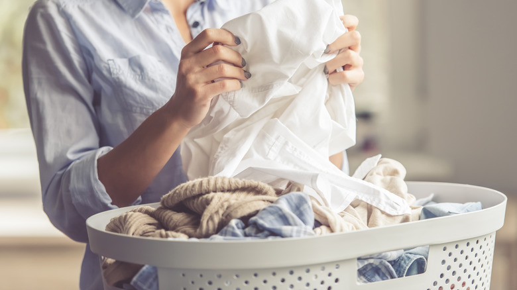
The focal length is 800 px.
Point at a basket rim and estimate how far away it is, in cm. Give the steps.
Location: (305, 244)
Endpoints: (93, 251), (504, 218)
Apparent size = √((504 − 93)² + (251 − 218)²) = 412 px
Physical size ≈ 51.0 cm
Distance = focal length × physical size / apparent size = 800 × 51.0 / 412 = 99.0 cm
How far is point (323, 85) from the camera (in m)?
1.32
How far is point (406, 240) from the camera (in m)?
1.02
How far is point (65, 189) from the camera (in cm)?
139.6
